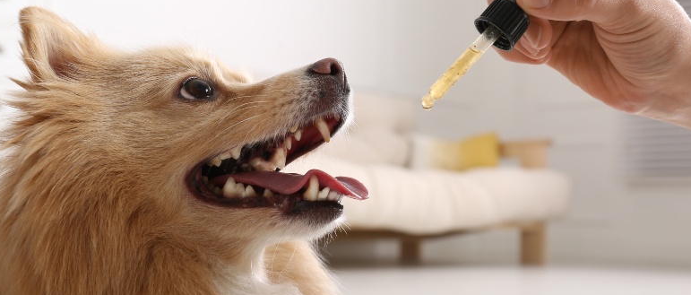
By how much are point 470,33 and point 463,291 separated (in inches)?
167

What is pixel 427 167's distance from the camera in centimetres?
556

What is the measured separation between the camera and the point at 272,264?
1552mm

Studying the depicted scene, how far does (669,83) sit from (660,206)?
4.96m

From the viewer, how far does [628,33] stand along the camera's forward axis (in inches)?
58.1

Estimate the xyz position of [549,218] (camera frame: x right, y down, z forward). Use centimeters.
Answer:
(146, 51, 543)

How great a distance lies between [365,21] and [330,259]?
2038 mm

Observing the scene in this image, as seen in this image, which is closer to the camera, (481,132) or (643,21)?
(643,21)

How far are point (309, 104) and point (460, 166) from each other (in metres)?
4.40

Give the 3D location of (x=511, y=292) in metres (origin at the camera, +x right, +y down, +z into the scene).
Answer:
(0.75, 0.66, 3.44)

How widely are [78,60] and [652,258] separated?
5.67 m

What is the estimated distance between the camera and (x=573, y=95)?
672 centimetres

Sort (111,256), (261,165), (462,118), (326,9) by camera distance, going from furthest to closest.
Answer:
(462,118) → (326,9) → (261,165) → (111,256)

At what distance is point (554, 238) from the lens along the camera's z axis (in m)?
6.76

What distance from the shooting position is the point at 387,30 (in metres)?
6.54

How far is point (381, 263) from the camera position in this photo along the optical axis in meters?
5.68

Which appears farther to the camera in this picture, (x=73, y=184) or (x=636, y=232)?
(x=636, y=232)

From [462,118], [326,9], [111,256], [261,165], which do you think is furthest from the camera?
[462,118]

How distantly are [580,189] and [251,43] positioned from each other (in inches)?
125

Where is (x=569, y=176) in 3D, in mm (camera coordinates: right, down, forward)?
(1983, 254, 6711)

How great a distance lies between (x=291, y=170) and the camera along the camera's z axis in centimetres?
187

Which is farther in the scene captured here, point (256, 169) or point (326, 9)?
point (326, 9)

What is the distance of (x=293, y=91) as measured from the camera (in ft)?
4.76
